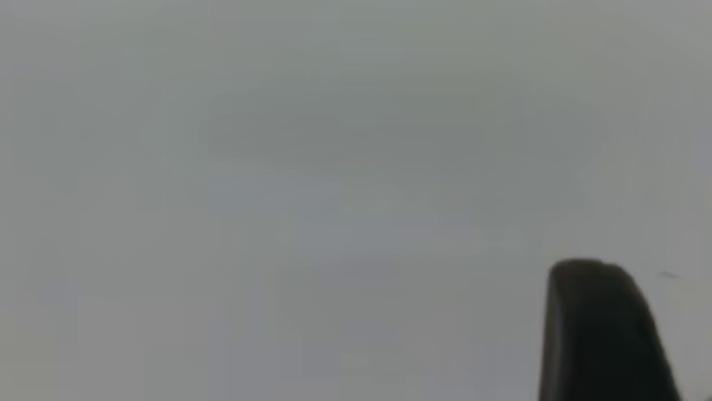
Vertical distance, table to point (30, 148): 0.0 centimeters
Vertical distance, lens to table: 46.2 centimeters
